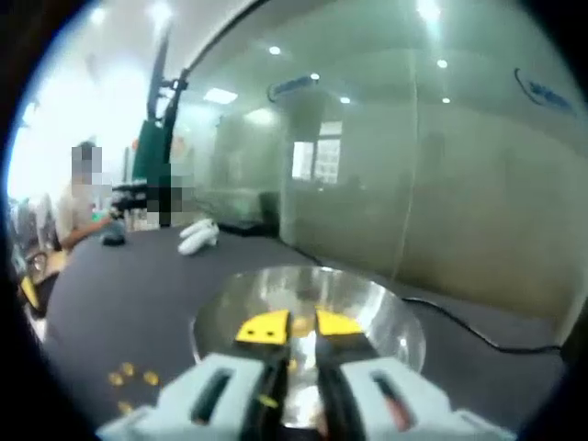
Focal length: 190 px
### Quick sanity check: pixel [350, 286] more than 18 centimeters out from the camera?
Yes

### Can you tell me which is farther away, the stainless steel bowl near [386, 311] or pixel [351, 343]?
The stainless steel bowl near [386, 311]

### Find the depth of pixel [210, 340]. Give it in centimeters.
Around 12 centimeters

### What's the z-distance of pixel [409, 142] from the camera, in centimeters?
Around 35 centimeters

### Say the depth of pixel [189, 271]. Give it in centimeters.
Around 36 centimeters

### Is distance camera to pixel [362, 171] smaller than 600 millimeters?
Yes

